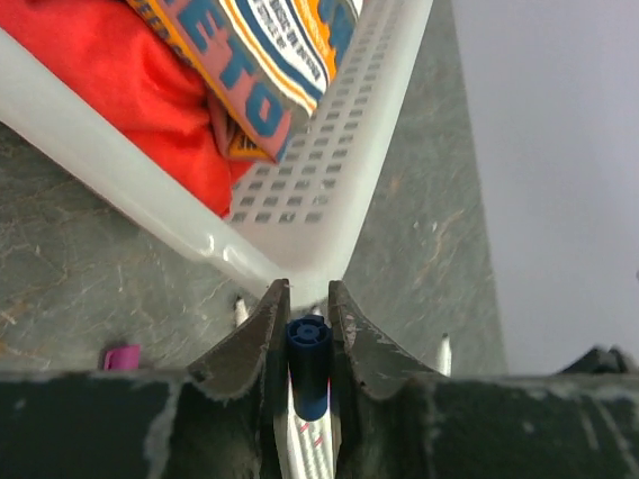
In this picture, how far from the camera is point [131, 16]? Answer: 15.5 cm
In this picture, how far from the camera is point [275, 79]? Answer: 20.5 cm
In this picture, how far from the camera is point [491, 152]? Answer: 67.7 cm
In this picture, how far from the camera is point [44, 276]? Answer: 19.0 cm
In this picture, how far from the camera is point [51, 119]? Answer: 10.1 cm
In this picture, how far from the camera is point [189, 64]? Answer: 17.3 cm
